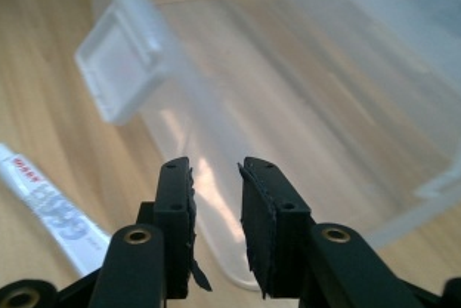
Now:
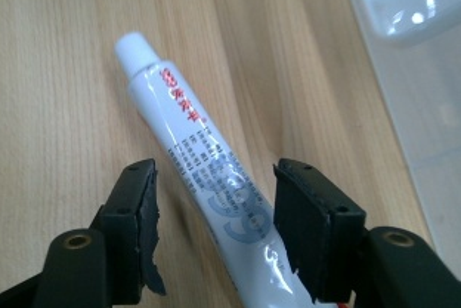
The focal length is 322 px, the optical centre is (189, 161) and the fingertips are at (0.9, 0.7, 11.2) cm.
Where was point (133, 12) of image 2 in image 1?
[0, 132]
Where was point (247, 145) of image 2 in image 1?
[79, 193]
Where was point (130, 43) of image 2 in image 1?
out of view
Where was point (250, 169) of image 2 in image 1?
[82, 206]
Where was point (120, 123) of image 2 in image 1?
out of view
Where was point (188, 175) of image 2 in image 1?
[37, 210]
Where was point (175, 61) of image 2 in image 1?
[29, 155]
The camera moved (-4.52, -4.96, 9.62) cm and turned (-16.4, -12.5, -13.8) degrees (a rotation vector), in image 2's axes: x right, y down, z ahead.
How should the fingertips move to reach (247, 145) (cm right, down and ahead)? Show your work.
In image 1: (79, 193)
Lens distortion: small
Corrected for the turn = (79, 193) rotated by (16.4, 12.5, 13.8) degrees = (158, 83)
Disparity in x = 158 - 247 = -89 px
Pixels from centre = 158 - 189 = -31 px
Depth = (focal length × move right - pixels from centre × move ahead) / disparity = (322 × (-4.52) - (-31) × 9.62) / (-89) = (-1455.44 - (-298.22)) / (-89) = -1157.22 / (-89) = 13.0 cm
Right of the camera = (x - centre x) × depth / focal length = (247 - 189) × 13.0 / 322 = 2.3 cm
Down from the camera = (y - centre y) × depth / focal length = (145 - 161) × 13.0 / 322 = -0.6 cm
From the fingertips = (right, down, depth) - fingertips = (2.3, -0.6, 13.0) - (0.9, 0.7, 11.2) = (1.4, -1.3, 1.8) cm
Would the fingertips close on that exact spot? no
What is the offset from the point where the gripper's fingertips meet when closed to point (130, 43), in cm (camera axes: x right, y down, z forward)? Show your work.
In image 1: out of view, so can't triangulate
Estimated depth ≈ 11.8 cm
Right of the camera = (x - centre x) × depth / focal length = (130 - 189) × 11.8 / 322 = -2.2 cm
Down from the camera = (y - centre y) × depth / focal length = (43 - 161) × 11.8 / 322 = -4.3 cm
From the fingertips = (right, down, depth) - fingertips = (-2.2, -4.3, 11.8) - (0.9, 0.7, 11.2) = (-3.1, -5.0, 0.6) cm
Would the fingertips close on that exact spot? no
